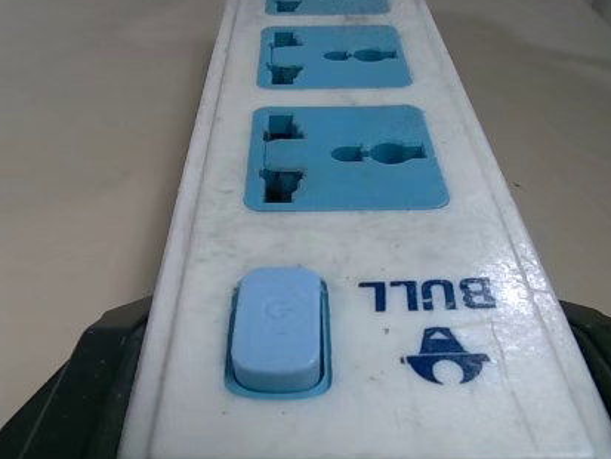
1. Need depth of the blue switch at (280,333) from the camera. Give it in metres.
0.071 metres.
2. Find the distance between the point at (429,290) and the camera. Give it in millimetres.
80 millimetres.
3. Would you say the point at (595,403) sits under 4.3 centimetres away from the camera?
No.
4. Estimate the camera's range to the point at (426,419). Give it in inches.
2.6 inches.
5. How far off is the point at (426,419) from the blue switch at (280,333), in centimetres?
2.0 centimetres.
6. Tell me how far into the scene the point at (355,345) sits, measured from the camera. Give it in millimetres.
73 millimetres.
